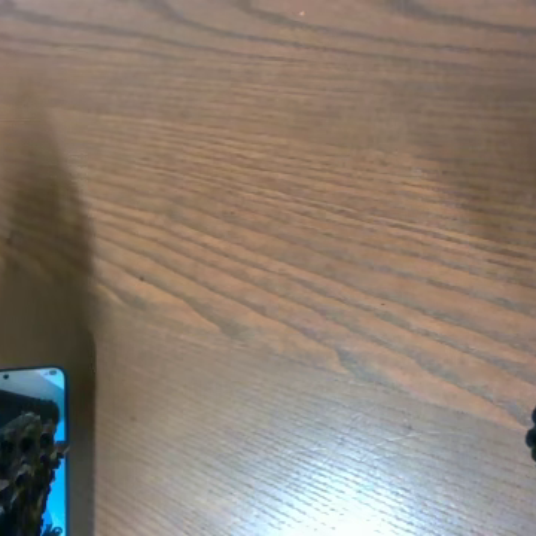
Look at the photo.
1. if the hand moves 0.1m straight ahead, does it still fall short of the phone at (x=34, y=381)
yes
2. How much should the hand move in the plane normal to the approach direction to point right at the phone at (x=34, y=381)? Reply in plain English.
Go 0.162m left and 0.134m down.
